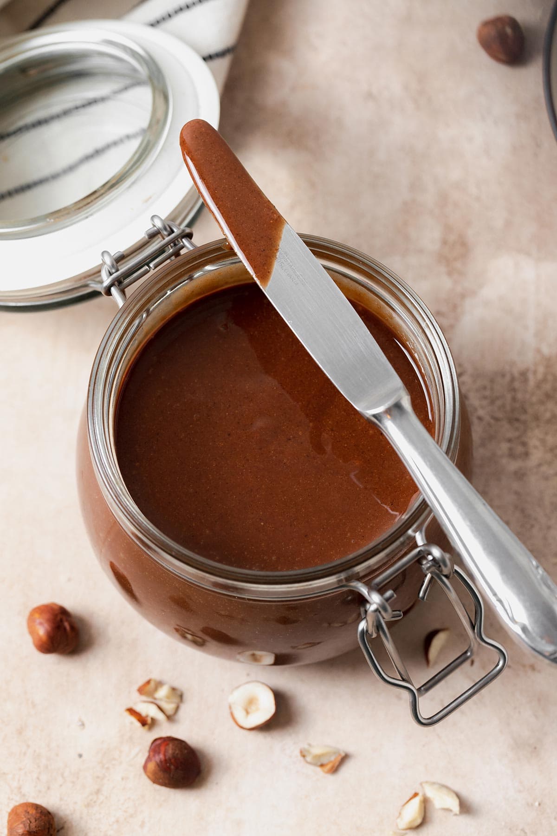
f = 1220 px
Report the depth value at the jar rim. Give it in inches.
Answer: ~12.4 inches
Report the depth value at the whole hazelnut located at (171, 762). Give it in inches.
Answer: ~14.4 inches
Report the depth value at the glass jar. Give it in inches.
Answer: ~12.4 inches
Report the depth value at the metal wire clasp located at (386, 614). Give it in inches.
Answer: ~12.2 inches
